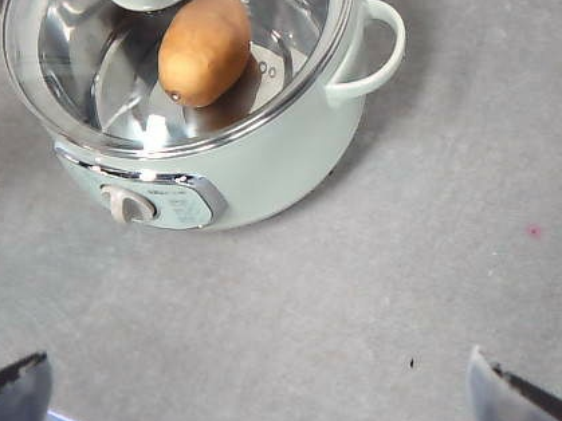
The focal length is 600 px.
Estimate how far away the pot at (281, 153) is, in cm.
40.1
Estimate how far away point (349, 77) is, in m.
0.394
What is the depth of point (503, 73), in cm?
49.6
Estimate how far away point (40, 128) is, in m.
0.561
